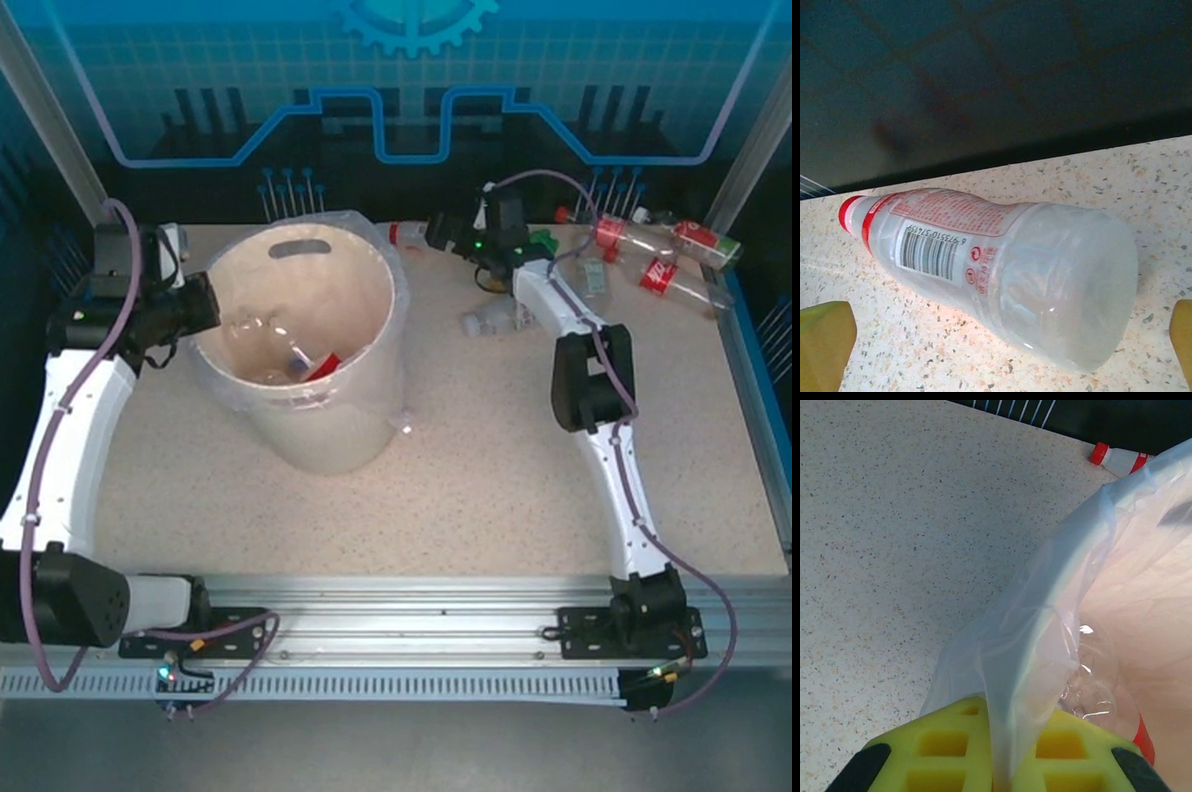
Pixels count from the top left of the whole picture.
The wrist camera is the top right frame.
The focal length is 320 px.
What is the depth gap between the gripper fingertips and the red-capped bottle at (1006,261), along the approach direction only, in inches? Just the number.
0.6
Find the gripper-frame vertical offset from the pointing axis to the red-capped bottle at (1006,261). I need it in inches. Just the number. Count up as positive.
+0.4
